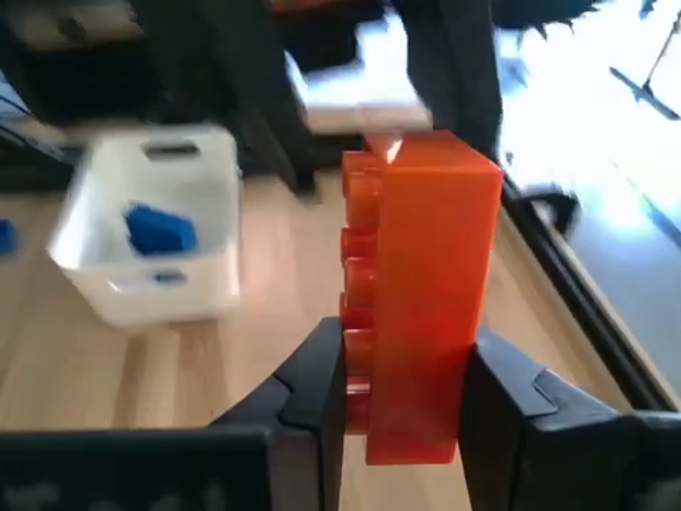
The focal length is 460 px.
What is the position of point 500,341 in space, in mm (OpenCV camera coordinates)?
(31, 16, 87)

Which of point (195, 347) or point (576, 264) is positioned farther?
point (576, 264)

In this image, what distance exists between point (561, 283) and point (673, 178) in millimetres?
2249

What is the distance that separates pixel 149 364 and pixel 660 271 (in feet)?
6.217

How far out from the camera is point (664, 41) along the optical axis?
3240 millimetres

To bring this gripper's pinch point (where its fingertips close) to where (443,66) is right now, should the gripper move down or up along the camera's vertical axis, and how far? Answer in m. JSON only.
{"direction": "up", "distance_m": 0.067}

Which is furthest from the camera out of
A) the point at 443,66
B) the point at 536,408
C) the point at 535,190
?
the point at 535,190

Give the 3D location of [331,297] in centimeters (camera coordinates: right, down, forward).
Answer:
(-0.9, 4.0, 44.5)

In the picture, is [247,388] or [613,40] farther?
[613,40]

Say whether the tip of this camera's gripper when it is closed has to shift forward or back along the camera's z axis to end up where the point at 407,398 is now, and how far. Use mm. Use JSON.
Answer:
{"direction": "back", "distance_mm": 18}

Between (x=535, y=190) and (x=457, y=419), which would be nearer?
(x=457, y=419)

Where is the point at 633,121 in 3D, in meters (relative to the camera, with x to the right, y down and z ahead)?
(1.689, -0.773, 2.599)

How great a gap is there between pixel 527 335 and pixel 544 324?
0.081 ft

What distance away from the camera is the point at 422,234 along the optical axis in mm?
79

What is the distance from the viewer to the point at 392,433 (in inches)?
3.69

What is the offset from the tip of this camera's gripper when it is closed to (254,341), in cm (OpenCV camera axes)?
(-8.8, 5.6, 29.7)

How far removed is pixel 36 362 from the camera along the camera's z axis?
1.250 feet

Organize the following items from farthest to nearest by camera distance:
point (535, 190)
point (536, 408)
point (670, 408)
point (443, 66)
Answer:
point (535, 190) > point (670, 408) > point (443, 66) > point (536, 408)

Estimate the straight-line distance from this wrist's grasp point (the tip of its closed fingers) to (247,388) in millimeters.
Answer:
292

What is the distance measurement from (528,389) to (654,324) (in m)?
1.779

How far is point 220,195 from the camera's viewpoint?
0.544 meters

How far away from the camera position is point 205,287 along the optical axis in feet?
1.286

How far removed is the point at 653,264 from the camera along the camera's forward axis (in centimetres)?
172.9

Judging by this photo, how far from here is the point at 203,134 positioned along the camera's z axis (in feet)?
1.661

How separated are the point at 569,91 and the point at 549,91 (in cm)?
13.2

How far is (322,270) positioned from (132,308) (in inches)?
7.03

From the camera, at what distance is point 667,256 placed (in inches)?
69.64
